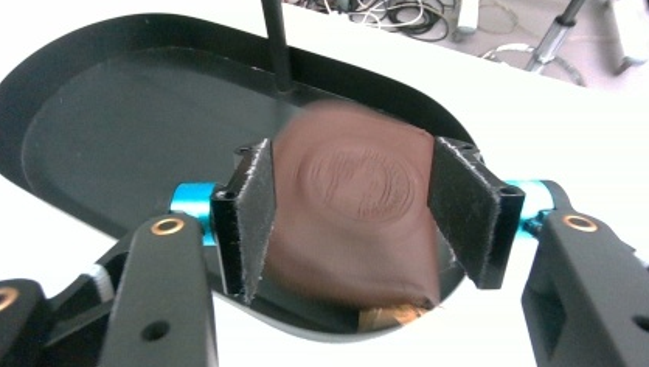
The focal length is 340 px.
**Question:** The tray at (114, 129) and the stamped pouch at (354, 207): which is further from the camera?
(A) the tray
(B) the stamped pouch
**Answer:** (A) the tray

**Question:** What's the range from the camera to point (218, 95)?
(A) 238 mm
(B) 43 mm
(C) 76 mm
(D) 134 mm
**Answer:** (A) 238 mm

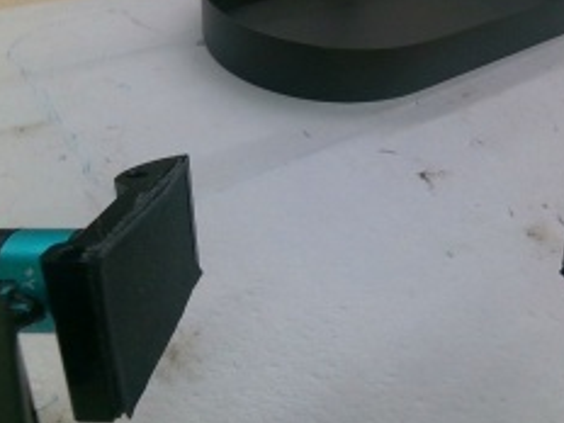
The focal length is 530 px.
**Question:** Point (426, 229) and point (424, 122): which is further from the camera?
(A) point (424, 122)
(B) point (426, 229)
**Answer:** (A) point (424, 122)

**Question:** What's the range from the camera to point (210, 239)?
(A) 280 mm
(B) 555 mm
(C) 394 mm
(D) 199 mm
**Answer:** (D) 199 mm

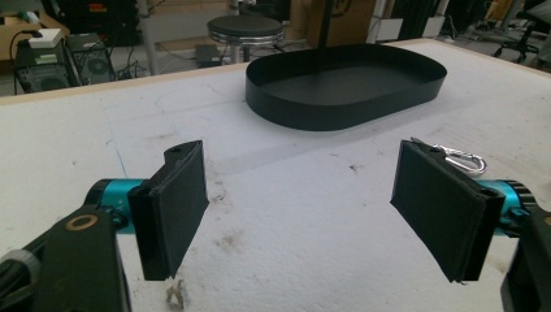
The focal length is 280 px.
**Question:** The clip at (463, 159) and point (68, 79): which is further from the camera?
(A) point (68, 79)
(B) the clip at (463, 159)
**Answer:** (A) point (68, 79)

**Question:** What's the range from the camera to point (190, 47)?
(A) 2407 mm
(B) 4949 mm
**Answer:** (A) 2407 mm

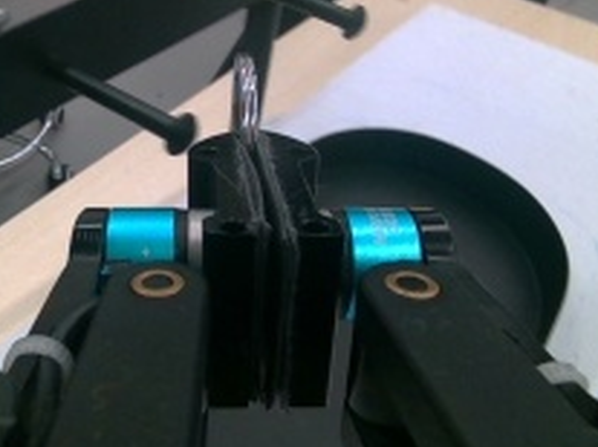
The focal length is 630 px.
**Question:** The black rack at (186, 7) and point (443, 56): which is further from the camera?
(A) point (443, 56)
(B) the black rack at (186, 7)
**Answer:** (A) point (443, 56)

**Question:** What's the range from the camera to point (509, 188)?
(A) 374 mm
(B) 38 mm
(C) 81 mm
(D) 174 mm
**Answer:** (A) 374 mm

